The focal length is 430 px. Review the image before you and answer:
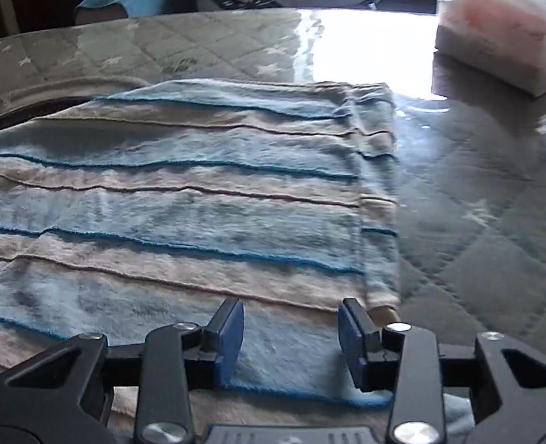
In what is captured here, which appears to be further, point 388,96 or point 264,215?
point 388,96

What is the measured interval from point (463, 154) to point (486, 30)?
15.2cm

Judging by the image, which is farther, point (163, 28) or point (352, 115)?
point (163, 28)

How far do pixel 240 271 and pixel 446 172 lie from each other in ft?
0.464

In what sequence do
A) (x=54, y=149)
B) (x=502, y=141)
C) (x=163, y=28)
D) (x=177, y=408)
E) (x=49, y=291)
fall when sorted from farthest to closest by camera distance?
(x=163, y=28) > (x=54, y=149) > (x=502, y=141) > (x=49, y=291) > (x=177, y=408)

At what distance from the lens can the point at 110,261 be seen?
21.2 centimetres

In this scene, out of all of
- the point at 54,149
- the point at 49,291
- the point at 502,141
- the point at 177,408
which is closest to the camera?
the point at 177,408

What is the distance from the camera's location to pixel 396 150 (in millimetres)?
269

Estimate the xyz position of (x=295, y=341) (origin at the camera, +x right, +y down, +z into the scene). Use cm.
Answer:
(0.9, 4.9, 17.3)

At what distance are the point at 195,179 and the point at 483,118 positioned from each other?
21.4 centimetres

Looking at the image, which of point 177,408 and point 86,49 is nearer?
point 177,408

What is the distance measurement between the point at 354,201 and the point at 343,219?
15 millimetres

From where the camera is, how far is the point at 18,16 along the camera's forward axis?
2.006 metres

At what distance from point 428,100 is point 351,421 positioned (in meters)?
0.254

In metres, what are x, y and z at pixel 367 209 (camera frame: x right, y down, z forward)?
(0.050, -0.007, 0.224)

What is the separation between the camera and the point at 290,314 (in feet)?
0.597

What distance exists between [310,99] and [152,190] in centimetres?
14.4

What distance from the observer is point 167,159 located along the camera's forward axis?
27.3 centimetres

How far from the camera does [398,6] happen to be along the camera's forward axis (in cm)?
145.2

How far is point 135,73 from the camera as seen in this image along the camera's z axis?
385 millimetres

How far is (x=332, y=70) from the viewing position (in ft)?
1.172

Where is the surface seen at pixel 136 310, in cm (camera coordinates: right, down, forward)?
(-6.2, 4.0, 18.8)

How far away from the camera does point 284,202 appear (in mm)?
233
